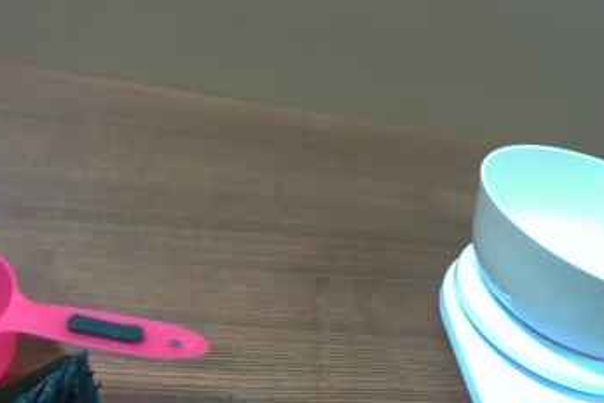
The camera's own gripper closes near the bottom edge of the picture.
> tool tip to the white scale at x=543, y=389, distance please
Around 9.9 inches.
> Looking at this photo, what's the depth of the white bowl at x=575, y=273?
Around 11.0 inches.
> Quick one: is the white bowl at x=575, y=273 leftward of the tool tip? True or false?
False.
